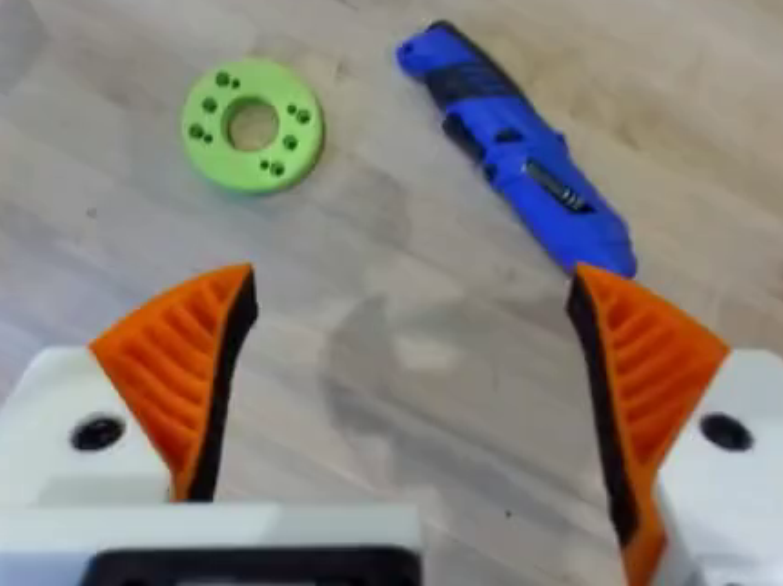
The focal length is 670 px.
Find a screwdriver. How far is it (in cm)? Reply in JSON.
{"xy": [516, 150], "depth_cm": 41.1}
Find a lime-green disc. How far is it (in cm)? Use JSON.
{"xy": [255, 121], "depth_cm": 44.8}
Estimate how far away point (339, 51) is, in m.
0.457
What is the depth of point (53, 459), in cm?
12.9
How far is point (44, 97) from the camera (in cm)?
45.5
